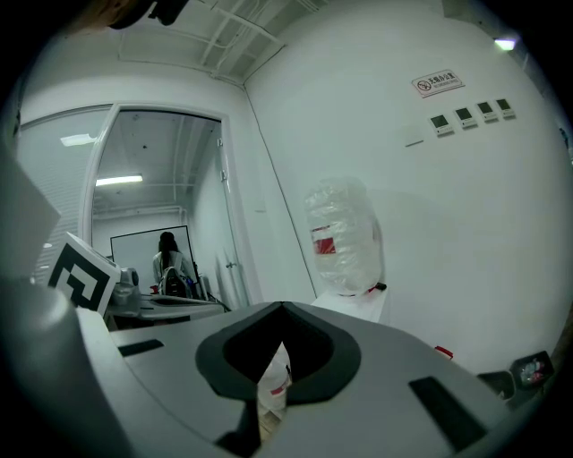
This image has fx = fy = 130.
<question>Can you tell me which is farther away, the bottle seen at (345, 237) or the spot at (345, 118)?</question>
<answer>The spot at (345, 118) is further.</answer>
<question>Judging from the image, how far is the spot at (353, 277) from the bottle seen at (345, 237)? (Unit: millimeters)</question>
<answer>roughly 147 millimeters</answer>
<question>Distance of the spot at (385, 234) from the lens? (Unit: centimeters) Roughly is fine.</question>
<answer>53 centimeters.</answer>
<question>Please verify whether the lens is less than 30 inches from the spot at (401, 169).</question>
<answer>yes</answer>
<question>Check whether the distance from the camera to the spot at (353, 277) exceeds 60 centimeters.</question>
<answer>no</answer>
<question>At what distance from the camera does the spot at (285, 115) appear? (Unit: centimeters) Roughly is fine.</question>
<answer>Depth: 81 centimeters.</answer>
